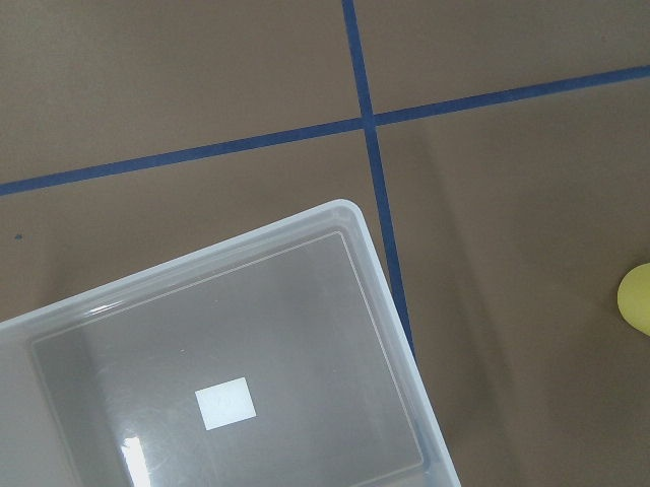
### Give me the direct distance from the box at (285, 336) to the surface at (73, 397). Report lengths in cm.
Approx. 19.4 centimeters

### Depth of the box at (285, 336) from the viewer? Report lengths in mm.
Approx. 405 millimeters

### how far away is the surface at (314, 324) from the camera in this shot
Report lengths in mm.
Approx. 404 millimeters

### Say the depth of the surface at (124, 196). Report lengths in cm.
Approx. 41.1 centimeters

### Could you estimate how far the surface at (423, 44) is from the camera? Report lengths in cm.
Approx. 40.1 centimeters

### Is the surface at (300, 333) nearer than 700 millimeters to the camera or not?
Yes

